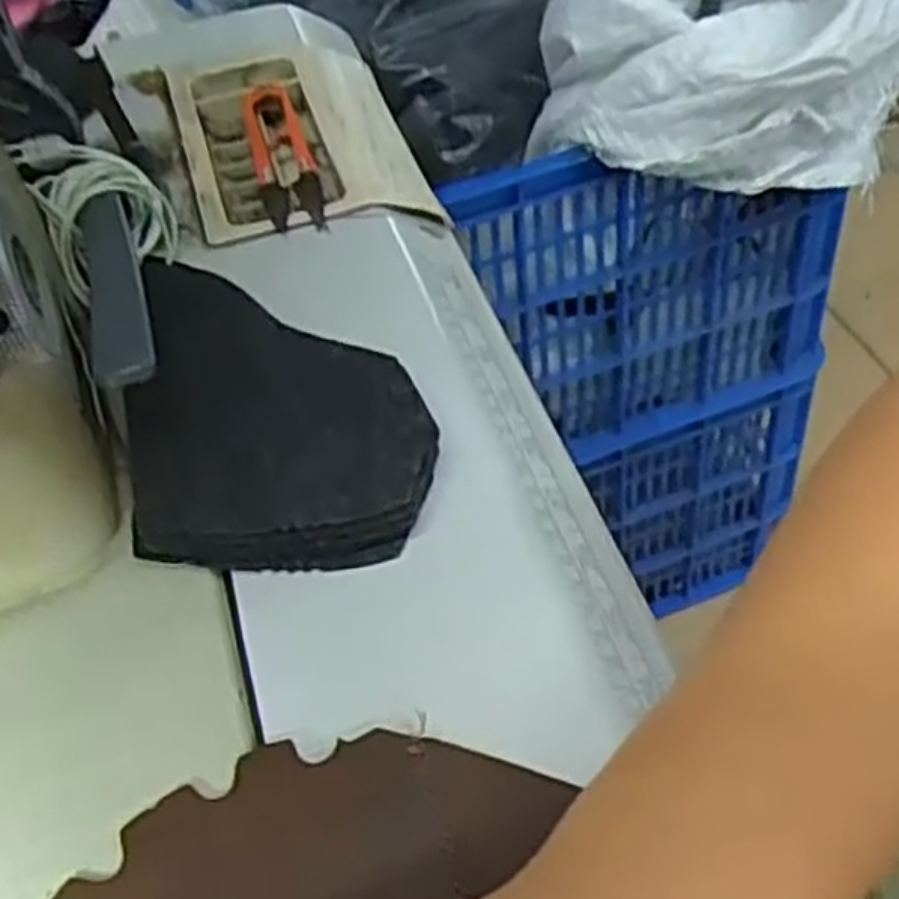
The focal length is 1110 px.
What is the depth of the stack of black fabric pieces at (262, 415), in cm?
37.9
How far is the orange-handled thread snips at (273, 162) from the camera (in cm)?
50.6
